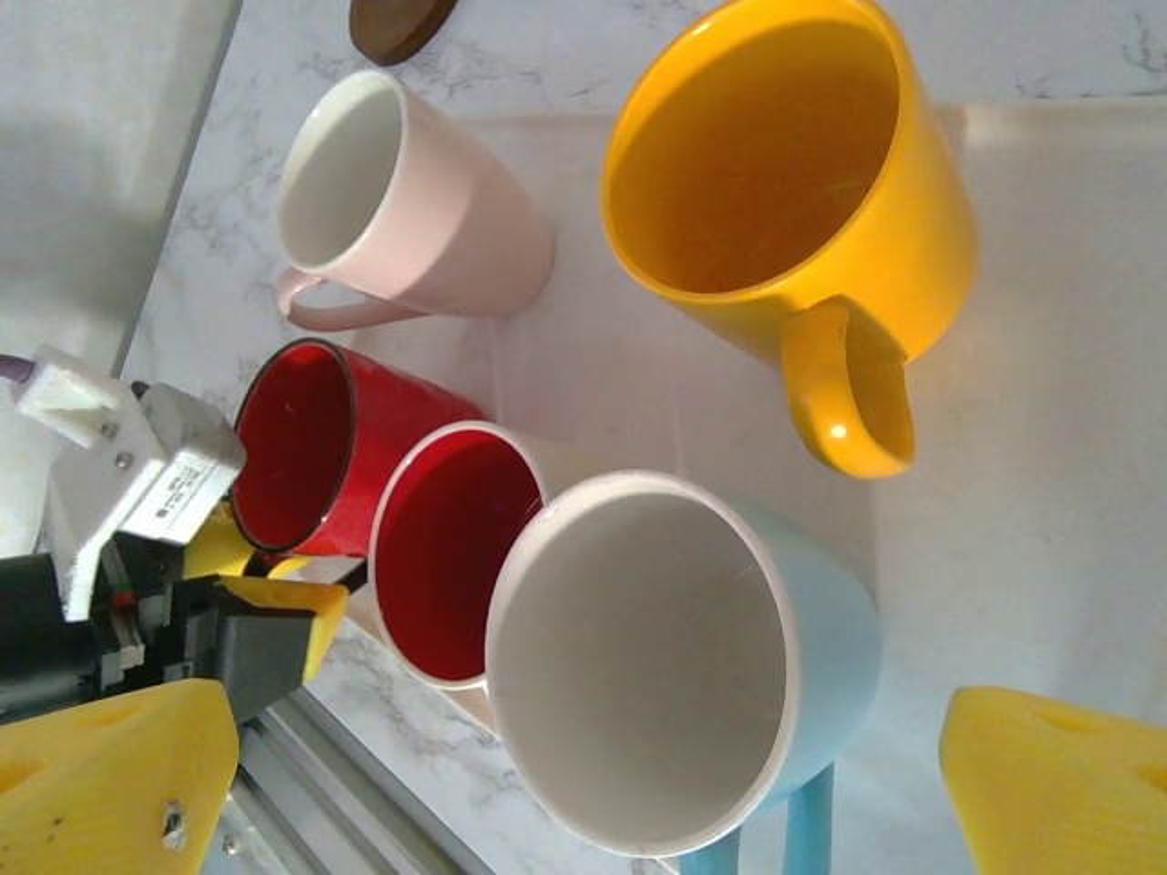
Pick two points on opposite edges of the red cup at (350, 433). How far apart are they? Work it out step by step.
Physical span ≈ 7.9 cm
Edges: (302, 552), (379, 365)
Span in pixels = √((379 − 302)² + (552 − 365)²) = 202 px
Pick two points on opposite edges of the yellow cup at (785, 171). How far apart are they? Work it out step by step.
Physical span ≈ 11.2 cm
Edges: (665, 53), (945, 327)
Span in pixels = √((945 − 665)² + (327 − 53)²) = 392 px
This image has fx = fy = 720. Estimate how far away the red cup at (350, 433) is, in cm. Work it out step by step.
Depth = focal length × physical span ÷ span in pixels = 720 × 7.9 ÷ 202 = 28.2 cm
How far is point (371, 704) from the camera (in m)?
0.362
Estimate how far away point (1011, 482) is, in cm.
21.0
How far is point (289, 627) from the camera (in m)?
0.271
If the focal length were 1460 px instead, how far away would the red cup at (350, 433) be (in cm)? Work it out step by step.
Depth = focal length × physical span ÷ span in pixels = 1460 × 7.9 ÷ 202 = 57.1 cm
